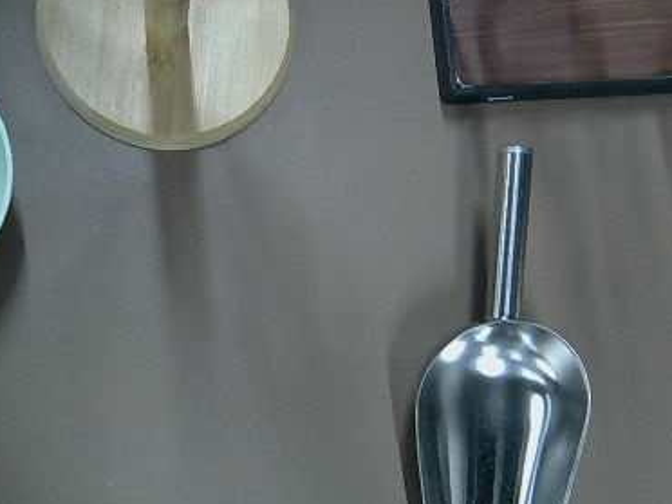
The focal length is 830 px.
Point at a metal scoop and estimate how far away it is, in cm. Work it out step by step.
Position in the image: (501, 443)
Opposite edges: (440, 348), (589, 388)
Size in pixels = sqrt((589 - 440)^2 + (388 - 348)^2) = 154 px
Actual size: about 8.4 cm
Depth = focal length * actual size / size in pixels = 830 * 8.4 / 154 = 45.3 cm
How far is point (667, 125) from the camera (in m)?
0.518
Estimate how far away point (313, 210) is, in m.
0.489
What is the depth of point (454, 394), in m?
0.455
